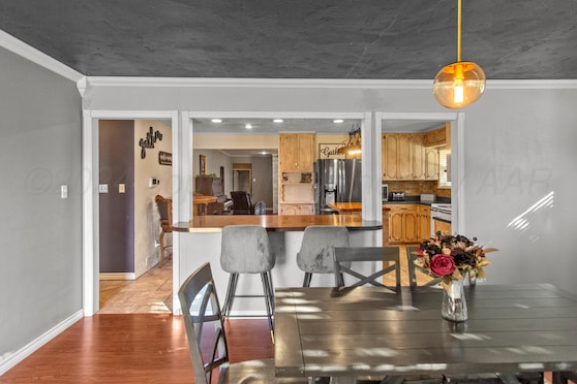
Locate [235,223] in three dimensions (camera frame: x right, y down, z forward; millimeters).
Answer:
(-503, 296, 3414)

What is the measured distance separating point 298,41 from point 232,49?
0.54 meters

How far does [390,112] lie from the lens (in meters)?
3.70

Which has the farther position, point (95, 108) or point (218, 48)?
point (95, 108)

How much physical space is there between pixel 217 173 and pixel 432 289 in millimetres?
10129

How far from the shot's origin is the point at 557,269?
147 inches

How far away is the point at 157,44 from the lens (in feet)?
8.94

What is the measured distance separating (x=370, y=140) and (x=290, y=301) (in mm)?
2333

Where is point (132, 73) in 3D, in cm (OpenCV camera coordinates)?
(-149, -113, 342)

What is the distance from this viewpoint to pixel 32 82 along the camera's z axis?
9.22 feet

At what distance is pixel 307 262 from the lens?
299 centimetres

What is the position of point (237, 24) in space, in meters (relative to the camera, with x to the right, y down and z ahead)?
(-0.34, -1.12, 2.38)

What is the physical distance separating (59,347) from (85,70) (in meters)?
2.42

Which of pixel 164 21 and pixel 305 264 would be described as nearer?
pixel 164 21

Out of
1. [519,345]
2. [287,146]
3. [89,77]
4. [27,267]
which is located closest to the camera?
[519,345]

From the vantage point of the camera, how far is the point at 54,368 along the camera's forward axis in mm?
2600

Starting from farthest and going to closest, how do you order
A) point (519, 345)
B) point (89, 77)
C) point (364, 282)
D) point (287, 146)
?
point (287, 146) → point (89, 77) → point (364, 282) → point (519, 345)

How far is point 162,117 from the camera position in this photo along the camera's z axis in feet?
11.8

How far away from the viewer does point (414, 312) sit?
172 centimetres

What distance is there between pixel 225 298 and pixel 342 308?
1.73 meters

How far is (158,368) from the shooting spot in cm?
258

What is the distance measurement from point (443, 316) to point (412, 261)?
64 cm

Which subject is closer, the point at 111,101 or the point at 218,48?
the point at 218,48
